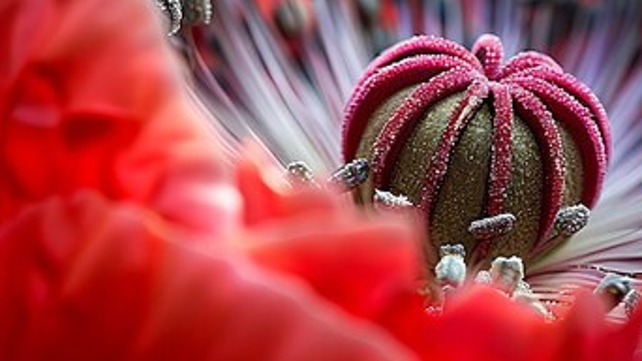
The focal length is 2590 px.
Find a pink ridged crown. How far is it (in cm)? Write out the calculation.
Position in the image: (479, 143)
Edge pixels: (351, 96), (599, 187)
Size in pixels = sqrt((599 - 351)^2 + (187 - 96)^2) = 264 px
Actual size: about 1.3 cm
Depth = focal length * actual size / size in pixels = 2590 * 1.3 / 264 = 12.8 cm
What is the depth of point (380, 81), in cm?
12.9
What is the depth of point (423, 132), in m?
0.128
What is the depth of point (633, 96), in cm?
15.3
